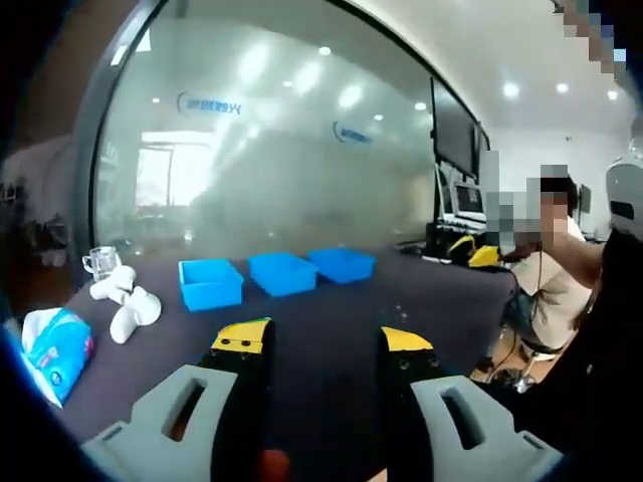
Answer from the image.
Where along the depth axis is the point at <273, 391>, counting from the camera, in m?
0.171m.

Distance, the point at <273, 391> to the point at <199, 241>, in m?
0.588m.

Of the point at <395, 216> and the point at <257, 178>, which one is farther from the camera?
The point at <395, 216>.

Am I right that the point at <199, 241> is closer to the camera than the point at <431, 327>, or not?
No.

Estimate how far from the lens the point at <455, 124> is. [m]
0.806m.

